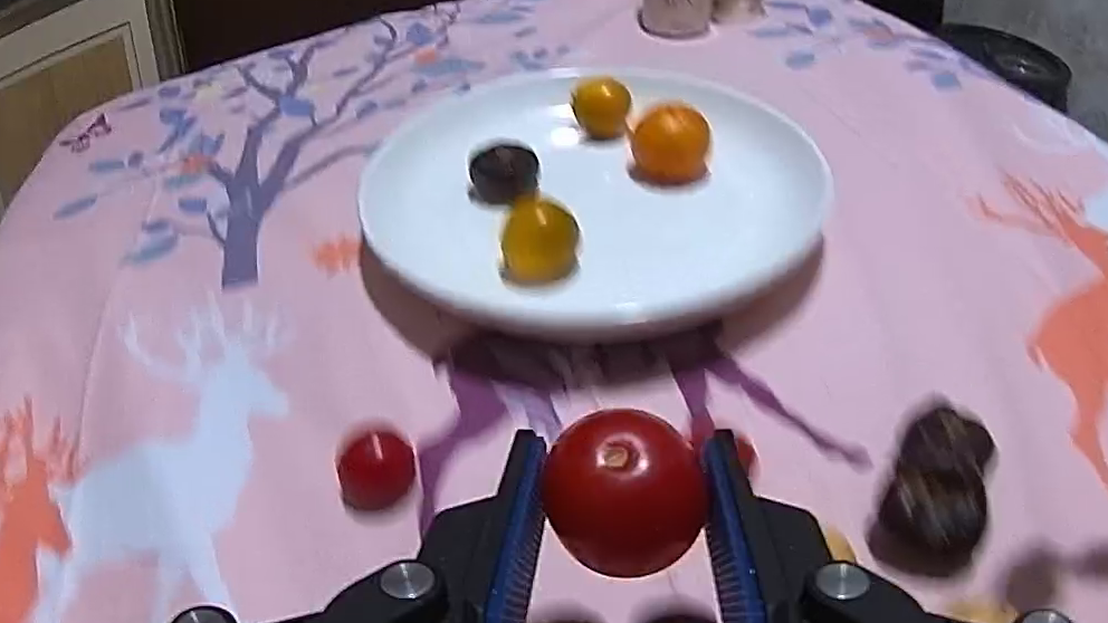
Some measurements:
**Question:** Of the two objects the yellow fruit at <541, 236> and the red tomato at <621, 492>, which is shorter lengthwise in real life?
(A) the yellow fruit
(B) the red tomato
**Answer:** (B)

**Question:** Seen from the camera, does the red tomato at <621, 492> appear closer or farther than the yellow fruit at <541, 236>?
(A) closer
(B) farther
**Answer:** (A)

**Question:** Relative to the camera, is the red tomato at <621, 492> closer or farther than the white plate at <665, 256>?
(A) closer
(B) farther
**Answer:** (A)

**Question:** Select up or down. In the frame, which way is the yellow fruit at <541, 236> from the red tomato at <621, 492>?
(A) up
(B) down
**Answer:** (A)

**Question:** Is the red tomato at <621, 492> located up or down from the white plate at <665, 256>, as seen in the picture?
(A) up
(B) down
**Answer:** (B)

